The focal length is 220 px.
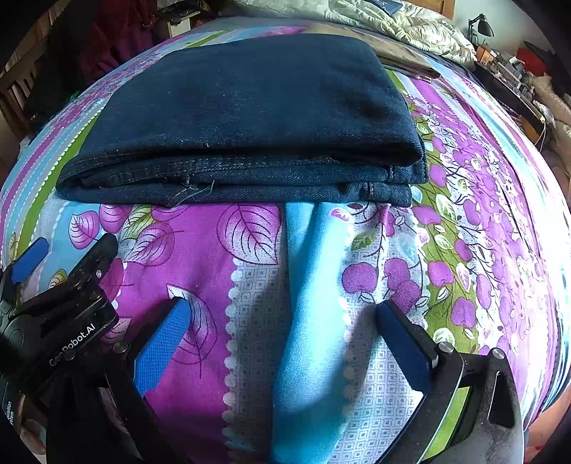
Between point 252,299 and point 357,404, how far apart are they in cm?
7.5

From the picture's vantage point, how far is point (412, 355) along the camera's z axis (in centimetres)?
6.7

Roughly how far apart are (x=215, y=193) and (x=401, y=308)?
127 mm

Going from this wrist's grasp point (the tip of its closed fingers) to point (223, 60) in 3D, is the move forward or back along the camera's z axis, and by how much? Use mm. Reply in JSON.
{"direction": "forward", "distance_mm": 44}

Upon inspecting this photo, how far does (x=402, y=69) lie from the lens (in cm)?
28.5

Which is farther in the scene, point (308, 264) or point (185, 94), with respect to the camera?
point (185, 94)

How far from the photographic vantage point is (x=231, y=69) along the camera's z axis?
0.532ft

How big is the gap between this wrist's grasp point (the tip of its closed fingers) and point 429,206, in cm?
12.5

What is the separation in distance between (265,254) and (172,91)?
179 millimetres

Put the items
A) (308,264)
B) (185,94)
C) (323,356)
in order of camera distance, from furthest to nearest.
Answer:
(185,94) → (308,264) → (323,356)

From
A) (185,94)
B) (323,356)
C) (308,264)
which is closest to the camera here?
(323,356)

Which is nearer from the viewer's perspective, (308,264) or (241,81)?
(308,264)

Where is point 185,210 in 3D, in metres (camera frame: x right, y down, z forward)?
(-0.065, -0.017, 0.132)

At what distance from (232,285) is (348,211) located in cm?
8.1

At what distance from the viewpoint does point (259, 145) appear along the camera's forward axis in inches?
4.54

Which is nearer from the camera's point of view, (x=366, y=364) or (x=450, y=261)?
(x=366, y=364)

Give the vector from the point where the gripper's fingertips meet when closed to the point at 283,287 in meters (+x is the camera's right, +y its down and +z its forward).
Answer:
(-0.002, -0.011, -0.020)

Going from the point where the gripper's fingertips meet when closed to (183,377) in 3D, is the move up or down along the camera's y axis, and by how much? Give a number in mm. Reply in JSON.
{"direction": "down", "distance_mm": 33}

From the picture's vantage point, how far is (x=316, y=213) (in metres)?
0.13

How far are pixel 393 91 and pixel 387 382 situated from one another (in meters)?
0.20

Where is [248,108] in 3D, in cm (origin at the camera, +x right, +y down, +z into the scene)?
(-2.4, -8.6, 12.9)

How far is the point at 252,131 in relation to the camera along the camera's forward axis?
0.382ft

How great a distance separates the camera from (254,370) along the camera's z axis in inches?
3.46

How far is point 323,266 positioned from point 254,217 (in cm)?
5.0

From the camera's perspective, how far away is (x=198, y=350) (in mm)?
92

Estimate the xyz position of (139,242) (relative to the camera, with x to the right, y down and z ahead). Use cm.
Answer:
(-9.5, 0.4, 12.1)

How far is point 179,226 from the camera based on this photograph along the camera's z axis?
4.98 inches
